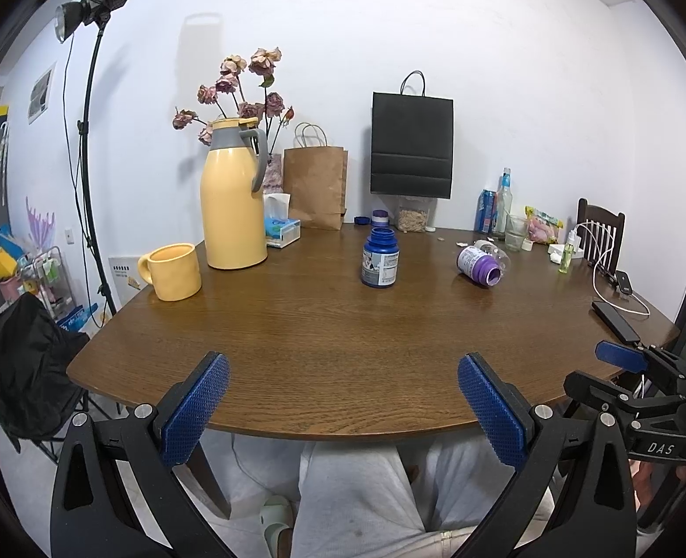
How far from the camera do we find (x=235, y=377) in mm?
271

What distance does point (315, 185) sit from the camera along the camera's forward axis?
0.808 metres

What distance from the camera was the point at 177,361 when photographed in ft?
0.911

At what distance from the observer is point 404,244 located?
723 mm

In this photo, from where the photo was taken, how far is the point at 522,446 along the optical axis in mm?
54

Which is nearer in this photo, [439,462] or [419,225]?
[439,462]

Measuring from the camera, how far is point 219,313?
15.06 inches

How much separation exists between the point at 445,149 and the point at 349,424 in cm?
76.2

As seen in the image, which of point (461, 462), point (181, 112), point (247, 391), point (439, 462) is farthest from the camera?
point (181, 112)

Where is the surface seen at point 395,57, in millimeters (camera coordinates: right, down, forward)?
(177, -737, 667)

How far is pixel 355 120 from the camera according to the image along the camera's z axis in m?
0.778

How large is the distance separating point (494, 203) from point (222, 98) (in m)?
1.044

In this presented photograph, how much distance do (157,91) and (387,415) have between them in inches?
48.78

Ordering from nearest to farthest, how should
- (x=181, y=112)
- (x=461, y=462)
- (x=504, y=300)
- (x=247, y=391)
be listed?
(x=247, y=391) → (x=461, y=462) → (x=504, y=300) → (x=181, y=112)

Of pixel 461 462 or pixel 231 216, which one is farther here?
pixel 231 216

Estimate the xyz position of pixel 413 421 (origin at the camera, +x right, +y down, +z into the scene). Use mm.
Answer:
(68, 137, 229)

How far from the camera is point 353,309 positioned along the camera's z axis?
1.355ft

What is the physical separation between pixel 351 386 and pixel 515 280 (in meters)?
0.479

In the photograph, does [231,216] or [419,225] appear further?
[419,225]

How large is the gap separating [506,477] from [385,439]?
240 millimetres

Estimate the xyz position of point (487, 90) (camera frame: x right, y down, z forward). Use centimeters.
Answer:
(52.5, -67.8, 69.5)

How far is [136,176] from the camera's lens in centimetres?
82.1

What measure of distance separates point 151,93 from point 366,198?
98.2 cm
